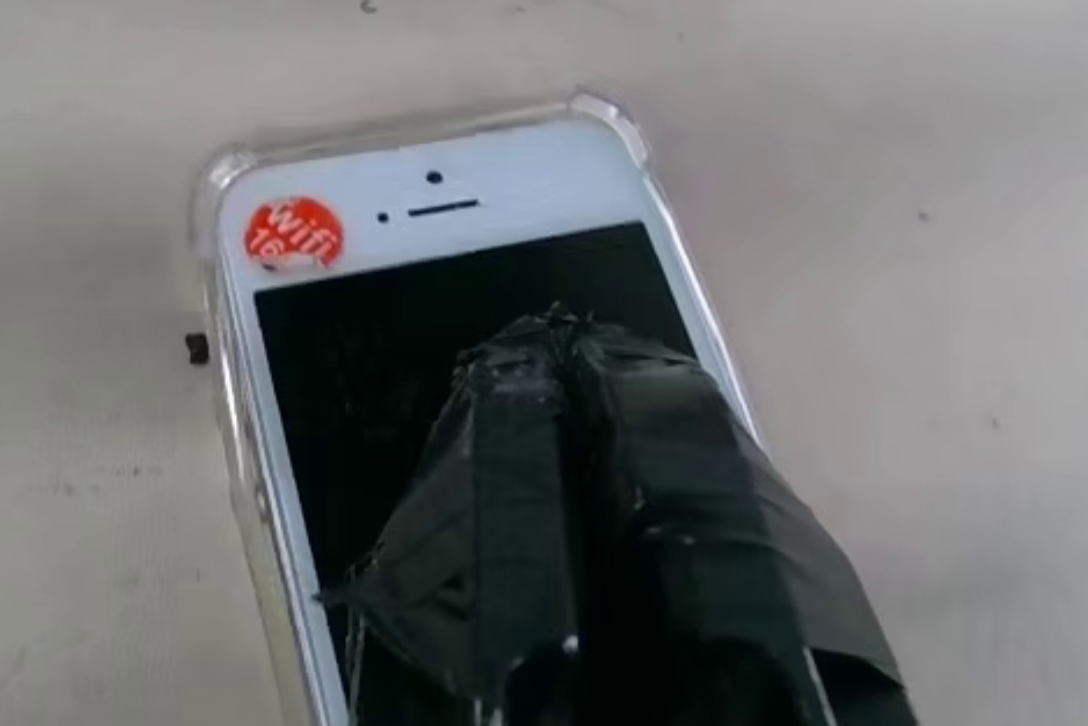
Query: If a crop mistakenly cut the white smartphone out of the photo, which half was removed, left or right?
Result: left
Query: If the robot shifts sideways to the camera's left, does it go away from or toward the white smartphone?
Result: toward
